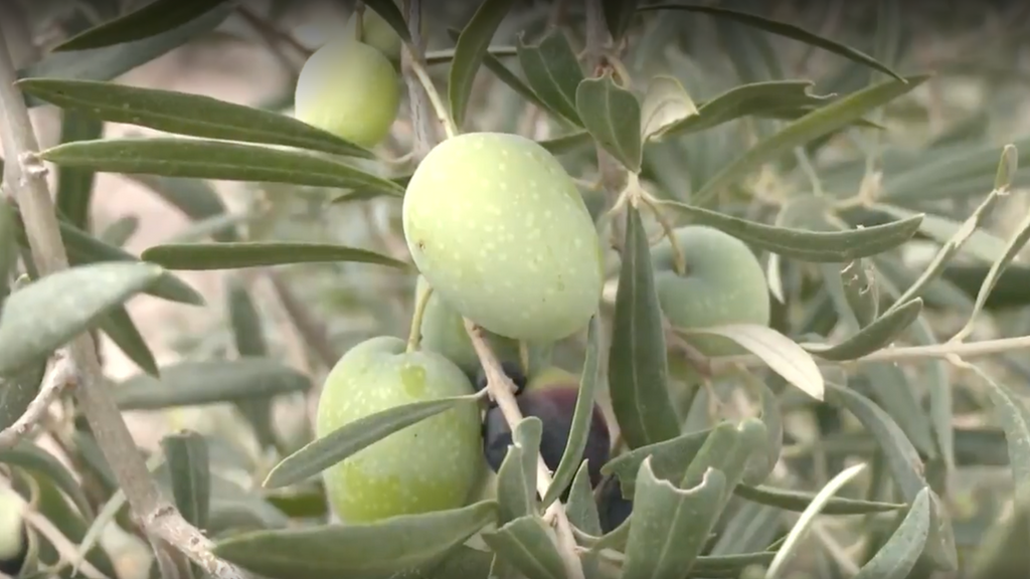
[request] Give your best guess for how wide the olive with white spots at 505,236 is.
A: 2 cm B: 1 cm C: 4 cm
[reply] A
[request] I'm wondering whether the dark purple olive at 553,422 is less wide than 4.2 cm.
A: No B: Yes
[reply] B
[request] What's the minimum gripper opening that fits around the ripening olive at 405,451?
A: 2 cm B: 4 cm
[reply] A
